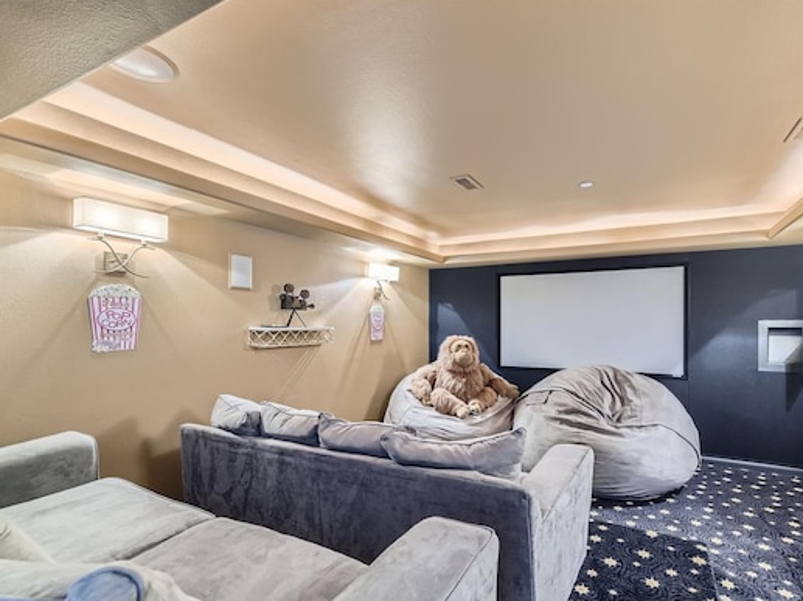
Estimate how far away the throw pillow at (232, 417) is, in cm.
231.6
